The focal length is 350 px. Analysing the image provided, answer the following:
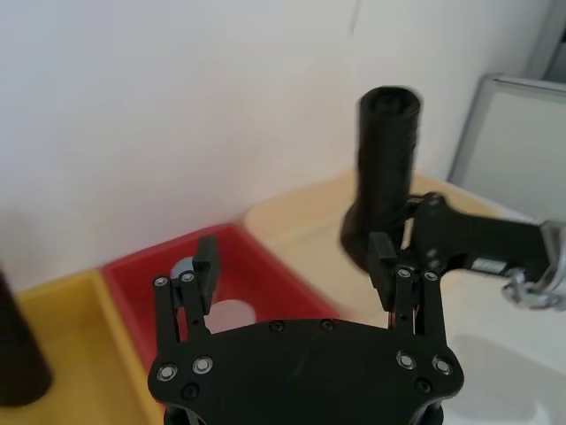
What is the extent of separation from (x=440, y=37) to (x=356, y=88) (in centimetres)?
20.5

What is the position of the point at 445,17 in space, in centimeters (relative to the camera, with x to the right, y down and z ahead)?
(27.6, -33.1, 58.2)

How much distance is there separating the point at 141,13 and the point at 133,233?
0.763 ft

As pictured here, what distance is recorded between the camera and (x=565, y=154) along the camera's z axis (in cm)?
69.3

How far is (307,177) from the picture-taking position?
22.60 inches

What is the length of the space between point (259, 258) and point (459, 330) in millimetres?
277

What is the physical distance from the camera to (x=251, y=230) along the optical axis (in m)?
0.520

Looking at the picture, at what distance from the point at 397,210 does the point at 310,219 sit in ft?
1.138

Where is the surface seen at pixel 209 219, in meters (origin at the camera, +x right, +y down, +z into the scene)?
(-0.100, 0.008, 0.476)

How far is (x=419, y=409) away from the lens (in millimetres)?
91

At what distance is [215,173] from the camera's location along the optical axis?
0.453 metres

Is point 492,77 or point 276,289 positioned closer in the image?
point 276,289

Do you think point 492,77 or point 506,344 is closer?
point 506,344

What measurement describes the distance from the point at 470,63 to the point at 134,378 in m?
0.789

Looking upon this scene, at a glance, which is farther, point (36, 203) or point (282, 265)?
point (282, 265)

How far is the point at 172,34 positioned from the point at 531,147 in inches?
29.48

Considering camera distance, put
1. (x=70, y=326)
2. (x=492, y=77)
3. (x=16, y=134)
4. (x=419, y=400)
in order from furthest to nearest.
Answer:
1. (x=492, y=77)
2. (x=70, y=326)
3. (x=16, y=134)
4. (x=419, y=400)

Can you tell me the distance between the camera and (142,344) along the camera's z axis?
12.72 inches

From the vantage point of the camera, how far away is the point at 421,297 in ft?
0.469

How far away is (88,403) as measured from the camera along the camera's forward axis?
1.125 ft

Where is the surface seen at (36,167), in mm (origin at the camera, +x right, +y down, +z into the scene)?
(-225, -42, 315)

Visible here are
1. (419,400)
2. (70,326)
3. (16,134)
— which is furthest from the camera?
(70,326)

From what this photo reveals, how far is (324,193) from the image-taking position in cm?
61.8
